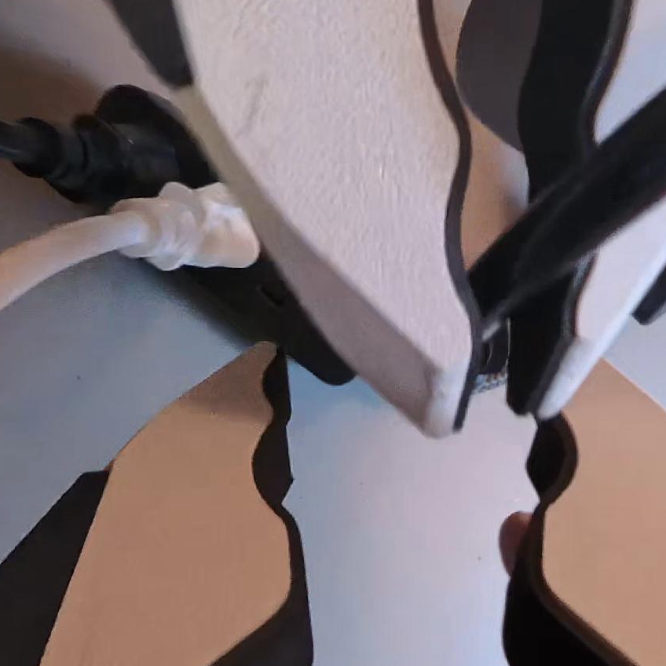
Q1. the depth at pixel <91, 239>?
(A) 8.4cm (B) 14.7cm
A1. B

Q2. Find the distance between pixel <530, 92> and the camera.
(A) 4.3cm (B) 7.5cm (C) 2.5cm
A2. B

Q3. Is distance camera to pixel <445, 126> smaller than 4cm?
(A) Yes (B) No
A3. B

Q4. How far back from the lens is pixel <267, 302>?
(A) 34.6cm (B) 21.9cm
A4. B

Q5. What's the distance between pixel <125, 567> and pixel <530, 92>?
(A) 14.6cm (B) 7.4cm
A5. B

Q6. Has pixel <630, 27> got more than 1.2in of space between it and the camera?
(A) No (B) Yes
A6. B

